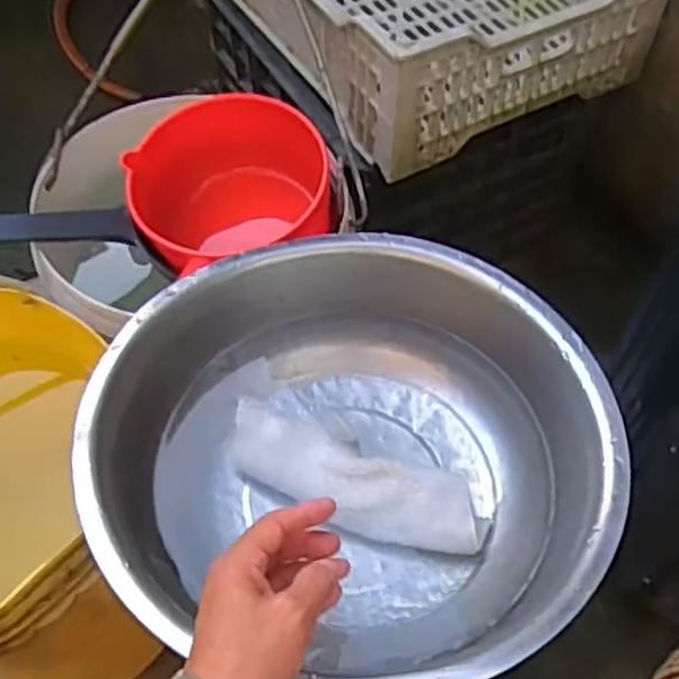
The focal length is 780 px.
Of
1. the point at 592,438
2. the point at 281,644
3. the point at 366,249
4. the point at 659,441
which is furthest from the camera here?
the point at 659,441

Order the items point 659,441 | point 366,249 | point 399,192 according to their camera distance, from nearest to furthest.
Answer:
point 366,249
point 659,441
point 399,192

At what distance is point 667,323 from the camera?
63.3cm

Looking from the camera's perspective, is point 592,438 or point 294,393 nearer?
point 592,438

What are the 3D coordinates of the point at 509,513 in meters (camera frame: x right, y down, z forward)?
(0.128, 0.131, 0.574)

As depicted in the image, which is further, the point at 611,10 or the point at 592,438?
the point at 611,10

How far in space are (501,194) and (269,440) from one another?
62.1cm

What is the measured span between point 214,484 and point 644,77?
78.2 cm

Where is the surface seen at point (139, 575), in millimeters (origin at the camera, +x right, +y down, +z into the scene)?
(-121, 143, 463)

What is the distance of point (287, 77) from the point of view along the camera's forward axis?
3.226ft

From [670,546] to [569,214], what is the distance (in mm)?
606

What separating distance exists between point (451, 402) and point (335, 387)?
0.099 m

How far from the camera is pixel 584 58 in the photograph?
0.925m

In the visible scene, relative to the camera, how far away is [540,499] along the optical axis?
56.4 centimetres

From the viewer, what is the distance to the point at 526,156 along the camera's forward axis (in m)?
1.056

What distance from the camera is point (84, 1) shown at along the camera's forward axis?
1.870 m

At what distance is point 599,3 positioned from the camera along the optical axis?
853 millimetres

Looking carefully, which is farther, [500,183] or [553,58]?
[500,183]

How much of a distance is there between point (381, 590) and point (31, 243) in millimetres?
479

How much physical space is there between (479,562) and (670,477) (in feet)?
0.806

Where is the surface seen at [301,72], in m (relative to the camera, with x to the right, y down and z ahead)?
(-0.045, -0.322, 0.965)

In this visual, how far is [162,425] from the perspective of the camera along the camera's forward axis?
23.81 inches

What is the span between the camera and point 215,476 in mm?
609
